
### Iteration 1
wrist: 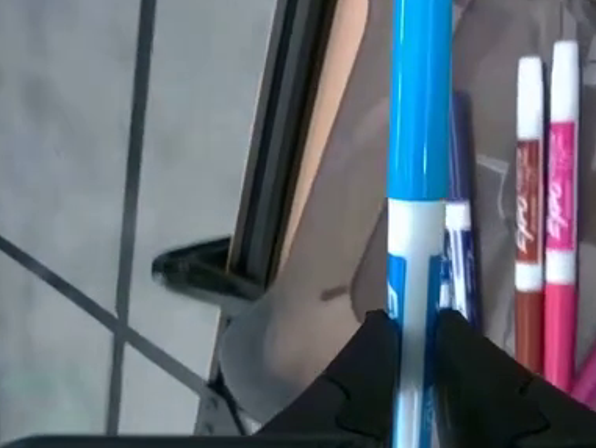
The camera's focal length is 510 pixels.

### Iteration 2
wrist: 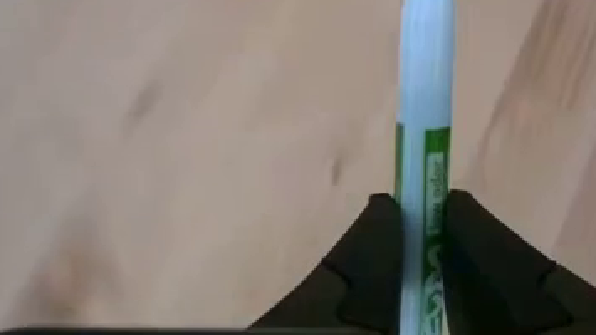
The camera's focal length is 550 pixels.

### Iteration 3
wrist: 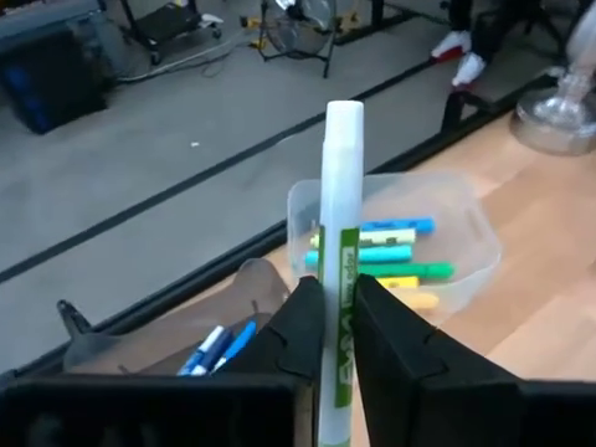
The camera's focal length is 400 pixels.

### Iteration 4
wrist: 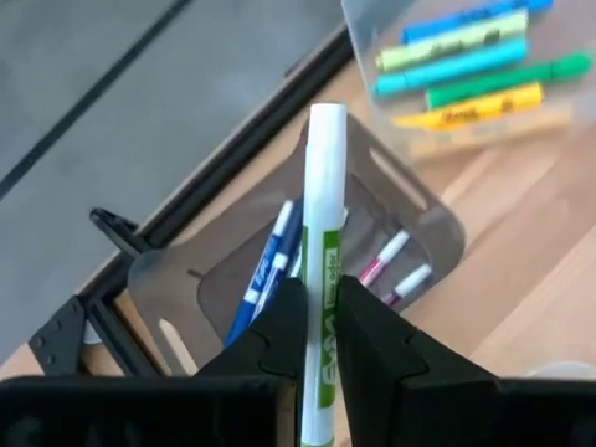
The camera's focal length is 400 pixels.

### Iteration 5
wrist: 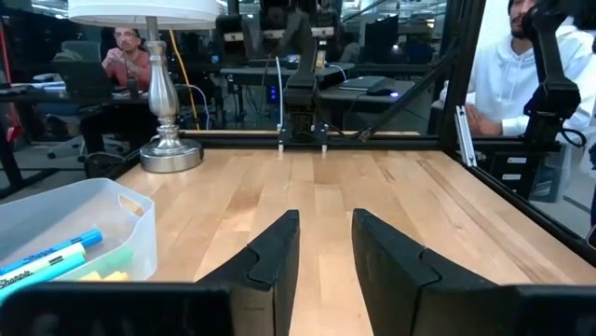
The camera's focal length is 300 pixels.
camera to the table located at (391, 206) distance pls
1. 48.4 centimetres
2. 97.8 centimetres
1
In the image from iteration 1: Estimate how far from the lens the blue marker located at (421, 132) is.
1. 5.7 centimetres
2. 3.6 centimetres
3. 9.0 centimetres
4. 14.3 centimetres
3
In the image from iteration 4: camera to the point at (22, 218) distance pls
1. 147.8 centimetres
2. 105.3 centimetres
1
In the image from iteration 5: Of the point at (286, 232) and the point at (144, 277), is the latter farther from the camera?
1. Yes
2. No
1
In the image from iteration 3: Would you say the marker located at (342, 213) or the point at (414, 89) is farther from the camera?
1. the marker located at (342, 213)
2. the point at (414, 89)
2
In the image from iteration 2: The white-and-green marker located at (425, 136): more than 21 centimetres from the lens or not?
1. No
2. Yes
1
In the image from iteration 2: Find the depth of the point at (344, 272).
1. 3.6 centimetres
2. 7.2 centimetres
2
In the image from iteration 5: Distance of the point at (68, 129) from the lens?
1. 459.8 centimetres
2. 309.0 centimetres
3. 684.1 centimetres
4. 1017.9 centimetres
2
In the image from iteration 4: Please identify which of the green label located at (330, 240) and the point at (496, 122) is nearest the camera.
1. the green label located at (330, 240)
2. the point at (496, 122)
1
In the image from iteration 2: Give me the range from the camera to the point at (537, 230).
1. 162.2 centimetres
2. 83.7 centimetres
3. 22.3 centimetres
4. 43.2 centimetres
3
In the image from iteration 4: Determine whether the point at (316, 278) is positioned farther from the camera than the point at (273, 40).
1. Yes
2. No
2
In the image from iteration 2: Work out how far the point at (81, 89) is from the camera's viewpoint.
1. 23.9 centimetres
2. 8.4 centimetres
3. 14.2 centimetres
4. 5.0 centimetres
1
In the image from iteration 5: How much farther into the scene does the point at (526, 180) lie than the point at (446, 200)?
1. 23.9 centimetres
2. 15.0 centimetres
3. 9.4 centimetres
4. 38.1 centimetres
1
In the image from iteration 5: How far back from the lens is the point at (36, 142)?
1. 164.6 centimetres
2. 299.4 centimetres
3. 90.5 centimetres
2
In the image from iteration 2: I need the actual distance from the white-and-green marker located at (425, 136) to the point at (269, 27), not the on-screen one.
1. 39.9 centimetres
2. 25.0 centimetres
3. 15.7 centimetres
3
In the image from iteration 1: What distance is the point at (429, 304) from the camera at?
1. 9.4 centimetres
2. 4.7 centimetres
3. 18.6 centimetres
1
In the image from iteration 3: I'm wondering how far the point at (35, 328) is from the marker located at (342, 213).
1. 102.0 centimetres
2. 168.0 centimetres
2
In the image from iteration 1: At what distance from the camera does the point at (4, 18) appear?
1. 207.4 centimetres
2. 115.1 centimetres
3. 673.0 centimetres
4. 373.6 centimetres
1
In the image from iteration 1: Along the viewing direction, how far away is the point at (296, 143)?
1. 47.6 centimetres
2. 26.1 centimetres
2
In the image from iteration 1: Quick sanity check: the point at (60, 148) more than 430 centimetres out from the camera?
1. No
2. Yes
1
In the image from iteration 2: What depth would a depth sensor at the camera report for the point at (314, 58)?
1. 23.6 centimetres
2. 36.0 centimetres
1
